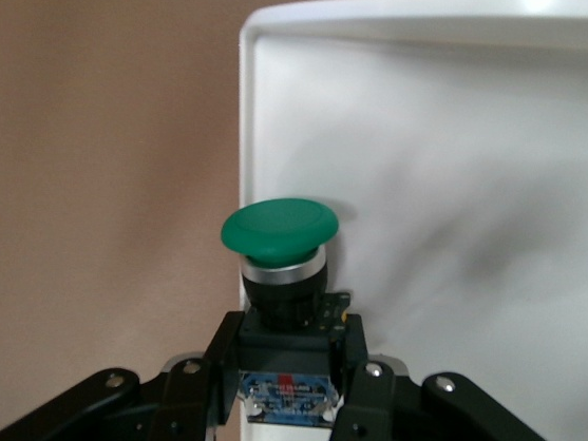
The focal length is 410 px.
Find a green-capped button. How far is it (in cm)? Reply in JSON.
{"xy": [279, 232], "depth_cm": 13.3}
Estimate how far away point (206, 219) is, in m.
0.253
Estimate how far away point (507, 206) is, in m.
0.151
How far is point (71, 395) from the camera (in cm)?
10.4
